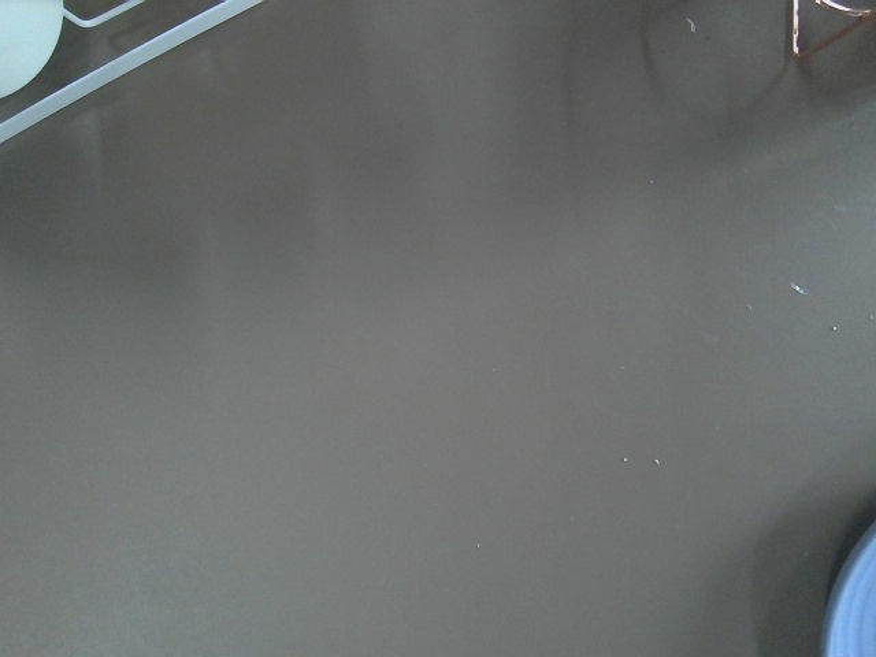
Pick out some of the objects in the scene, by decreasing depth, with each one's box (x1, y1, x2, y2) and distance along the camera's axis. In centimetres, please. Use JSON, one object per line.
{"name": "blue bowl", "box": [823, 524, 876, 657], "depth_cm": 35.2}
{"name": "white wire rack", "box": [0, 0, 264, 144], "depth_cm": 33.8}

